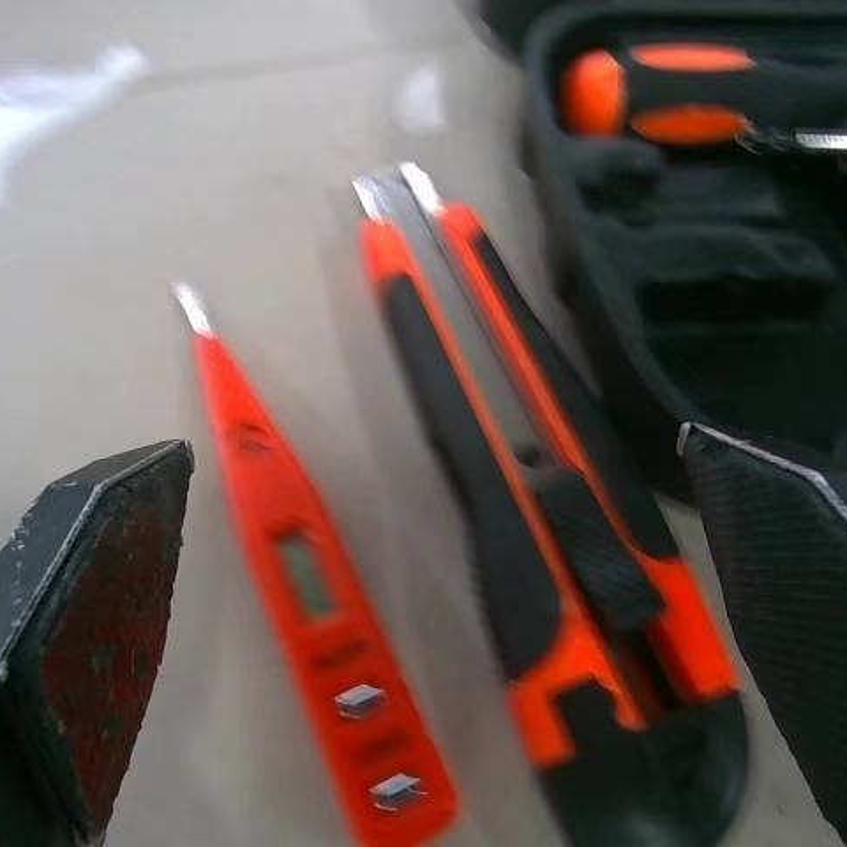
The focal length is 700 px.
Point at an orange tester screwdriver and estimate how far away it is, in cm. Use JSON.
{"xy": [387, 768], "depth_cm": 11.0}
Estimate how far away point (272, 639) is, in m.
0.120
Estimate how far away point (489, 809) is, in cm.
10.9
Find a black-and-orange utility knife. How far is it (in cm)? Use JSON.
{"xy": [622, 680], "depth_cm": 10.9}
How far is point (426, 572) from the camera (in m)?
0.128
